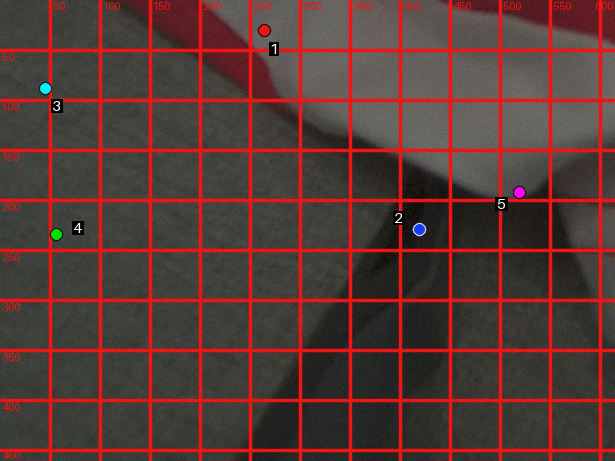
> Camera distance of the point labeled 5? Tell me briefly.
Looks like 84 mm.
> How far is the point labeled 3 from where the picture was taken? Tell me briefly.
Looks like 134 mm.
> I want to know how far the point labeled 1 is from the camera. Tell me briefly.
It's about 122 mm away.
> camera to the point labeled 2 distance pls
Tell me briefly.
Approximately 90 mm.
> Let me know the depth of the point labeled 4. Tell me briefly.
122 mm.
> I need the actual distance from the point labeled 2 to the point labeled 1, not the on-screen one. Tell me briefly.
Straight line: 50 mm.
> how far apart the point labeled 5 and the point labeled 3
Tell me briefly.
Around 86 mm, point to point.
